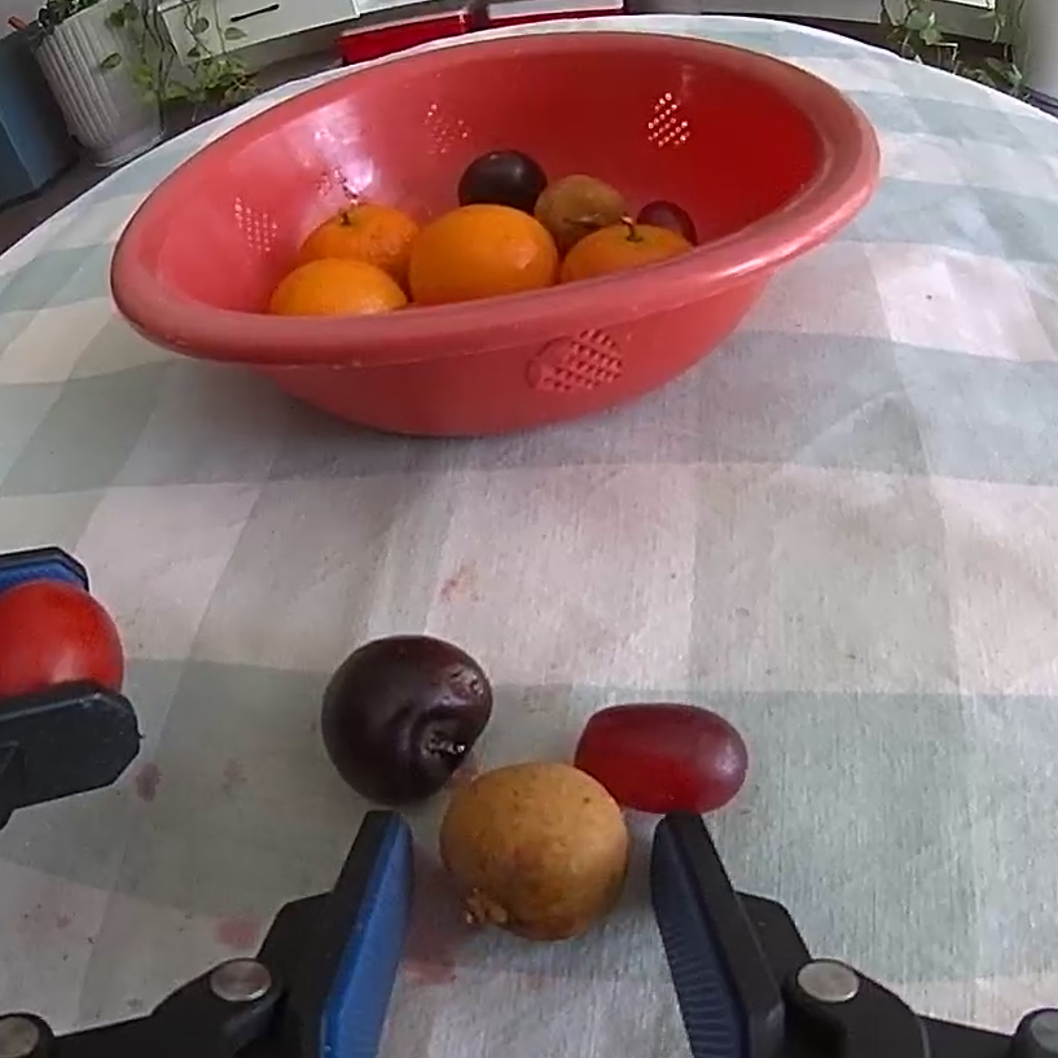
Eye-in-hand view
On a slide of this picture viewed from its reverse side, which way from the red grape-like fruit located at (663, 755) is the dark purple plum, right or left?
right

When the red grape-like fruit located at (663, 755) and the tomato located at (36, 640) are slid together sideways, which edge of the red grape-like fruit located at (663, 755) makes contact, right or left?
left

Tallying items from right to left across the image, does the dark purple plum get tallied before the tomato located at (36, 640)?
yes

